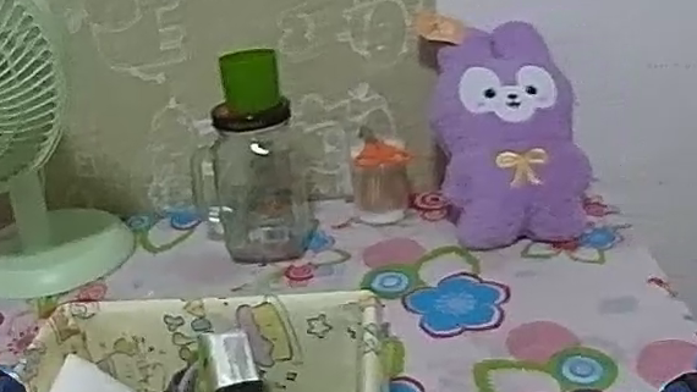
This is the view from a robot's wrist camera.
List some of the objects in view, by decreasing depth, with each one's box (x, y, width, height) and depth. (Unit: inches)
1. small orange-lidded jar: [351, 137, 60, 88], 28.1 in
2. purple plush toy: [430, 22, 162, 227], 26.3 in
3. glass jar: [194, 103, 120, 161], 26.0 in

